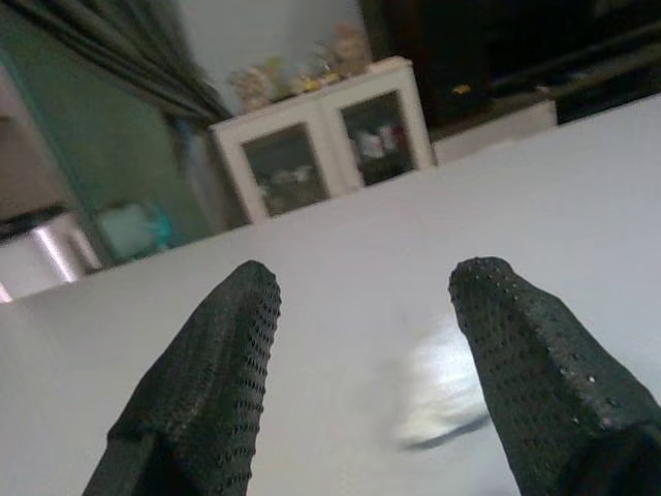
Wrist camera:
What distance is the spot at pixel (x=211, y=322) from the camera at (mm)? Approximately 73 millimeters.
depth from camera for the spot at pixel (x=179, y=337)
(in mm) Approximately 72 millimeters.
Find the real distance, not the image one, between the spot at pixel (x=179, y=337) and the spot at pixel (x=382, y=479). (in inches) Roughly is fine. Approximately 6 inches.
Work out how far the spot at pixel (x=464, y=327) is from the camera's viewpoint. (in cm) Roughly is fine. Approximately 10 centimeters.
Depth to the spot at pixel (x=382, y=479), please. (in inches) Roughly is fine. Approximately 8 inches.
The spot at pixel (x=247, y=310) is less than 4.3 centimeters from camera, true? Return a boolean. False
